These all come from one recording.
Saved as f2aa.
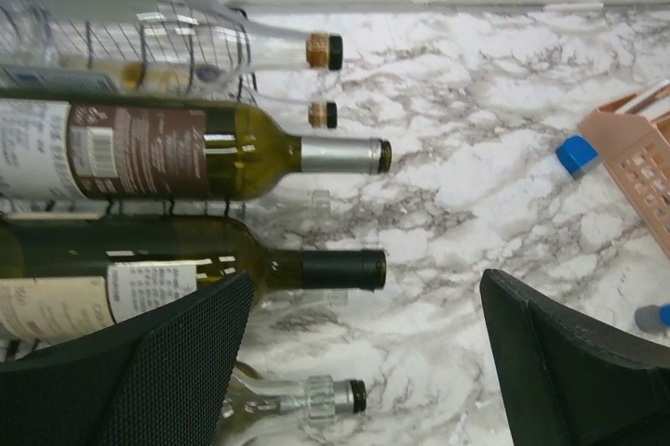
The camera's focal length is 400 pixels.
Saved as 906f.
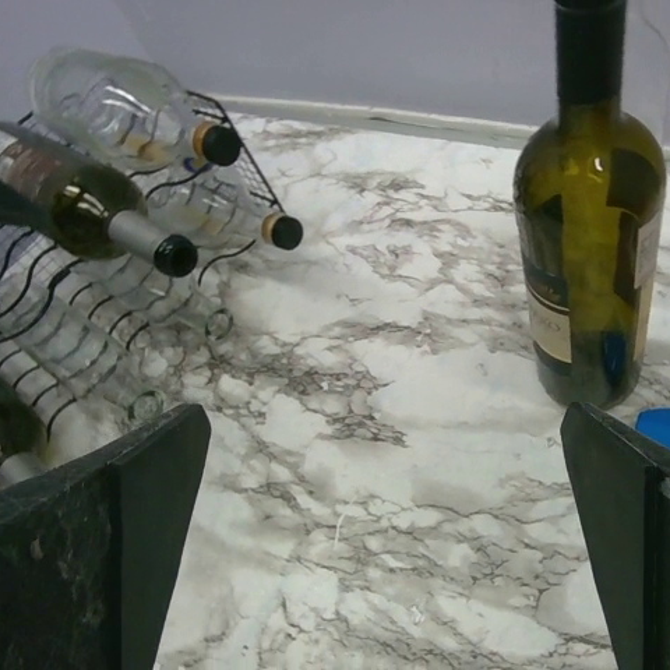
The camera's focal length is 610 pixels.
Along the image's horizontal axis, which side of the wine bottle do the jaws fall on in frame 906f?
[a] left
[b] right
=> [a]
